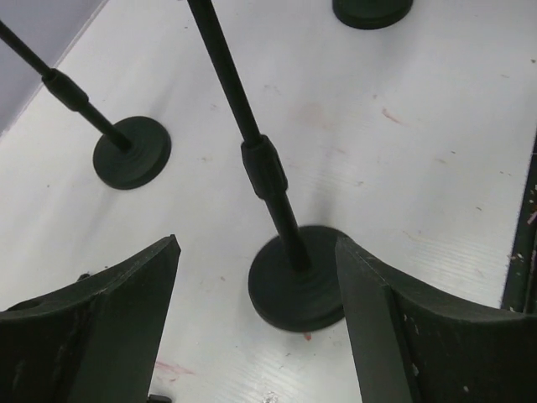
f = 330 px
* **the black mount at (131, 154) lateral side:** Left.
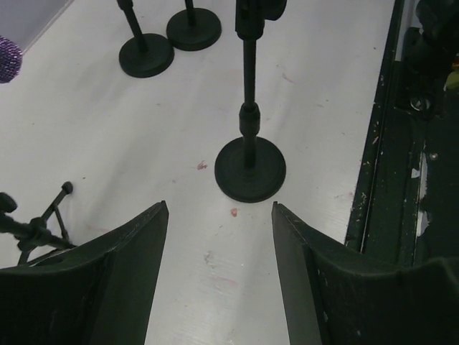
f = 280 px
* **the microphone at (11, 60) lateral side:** Left.
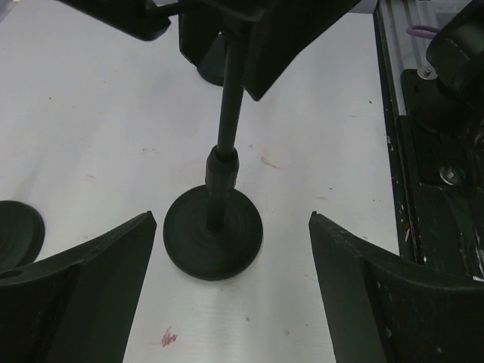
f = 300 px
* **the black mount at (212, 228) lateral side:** Left.
